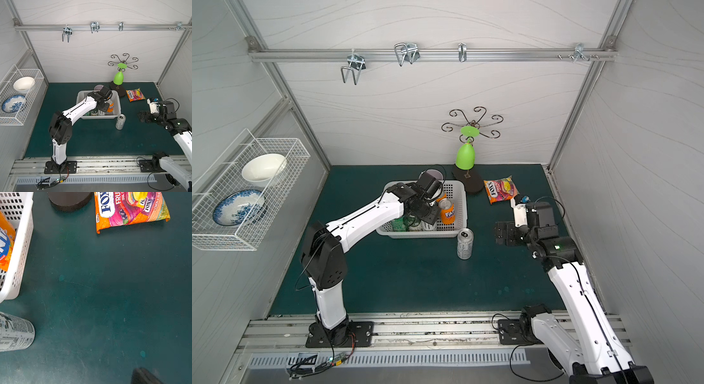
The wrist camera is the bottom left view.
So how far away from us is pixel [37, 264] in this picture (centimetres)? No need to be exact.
35 cm

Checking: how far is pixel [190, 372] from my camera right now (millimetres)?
302 mm

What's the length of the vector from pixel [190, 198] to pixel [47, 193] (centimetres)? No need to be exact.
34 cm

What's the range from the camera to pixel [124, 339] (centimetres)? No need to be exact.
31 cm

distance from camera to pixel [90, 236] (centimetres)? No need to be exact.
38 cm

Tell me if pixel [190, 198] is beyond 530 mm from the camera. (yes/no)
no

